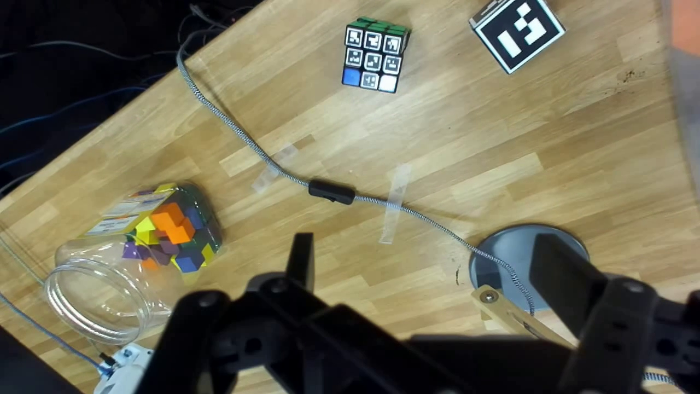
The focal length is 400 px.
From the black inline switch near (332,192) to pixel (572,216) it is 293 mm.
The distance from the camera to pixel (381,227) is 544 mm.
Of pixel (438,130) and pixel (271,177), the one sitting further away is pixel (271,177).
Looking through the camera, pixel (152,365) is about 86 mm away.
The distance between the camera and the black inline switch near (332,192) comes out to 505 mm.
Taking depth into account, pixel (152,365) and pixel (381,227) are 466 mm apart.
The camera sees pixel (572,216) at a depth of 485 mm.
A straight line from pixel (574,231) to pixel (392,134) would be 255 mm long.
